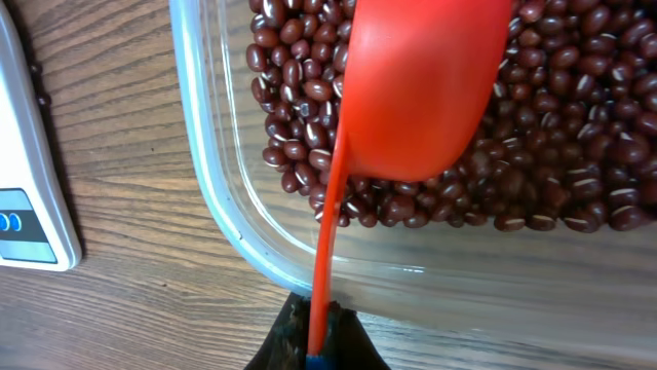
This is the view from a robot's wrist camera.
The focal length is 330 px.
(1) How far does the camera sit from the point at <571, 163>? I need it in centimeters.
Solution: 9.1 cm
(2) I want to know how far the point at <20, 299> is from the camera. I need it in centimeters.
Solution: 28.2 cm
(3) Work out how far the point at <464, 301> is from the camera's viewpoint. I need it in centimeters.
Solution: 14.3 cm
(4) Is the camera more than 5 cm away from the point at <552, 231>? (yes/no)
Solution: yes
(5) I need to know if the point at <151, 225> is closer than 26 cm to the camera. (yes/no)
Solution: yes
